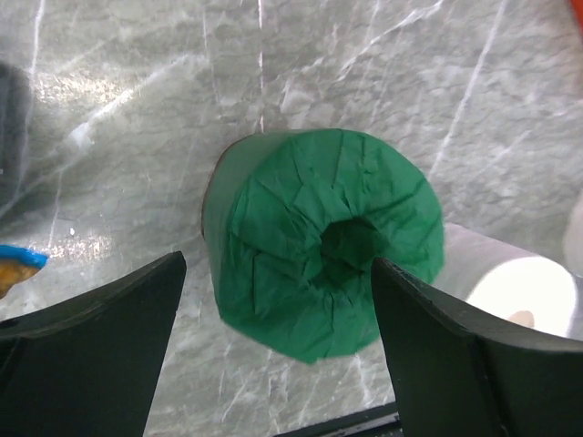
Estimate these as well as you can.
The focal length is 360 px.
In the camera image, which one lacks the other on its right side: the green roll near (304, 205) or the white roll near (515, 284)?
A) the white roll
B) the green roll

A) the white roll

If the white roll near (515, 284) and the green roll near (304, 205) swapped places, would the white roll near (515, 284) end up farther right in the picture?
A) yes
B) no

B) no

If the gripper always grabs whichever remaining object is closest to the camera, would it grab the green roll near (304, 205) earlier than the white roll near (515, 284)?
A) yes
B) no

A) yes

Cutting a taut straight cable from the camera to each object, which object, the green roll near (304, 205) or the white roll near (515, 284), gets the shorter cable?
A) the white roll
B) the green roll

B) the green roll

